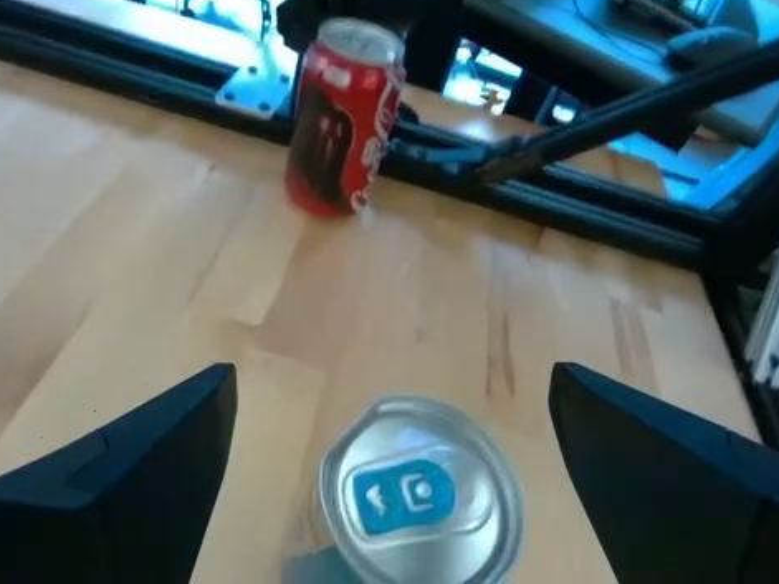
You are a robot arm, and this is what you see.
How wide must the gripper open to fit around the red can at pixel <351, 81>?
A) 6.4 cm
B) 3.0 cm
A)
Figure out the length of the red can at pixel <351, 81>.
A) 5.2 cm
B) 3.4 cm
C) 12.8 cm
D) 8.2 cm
C)
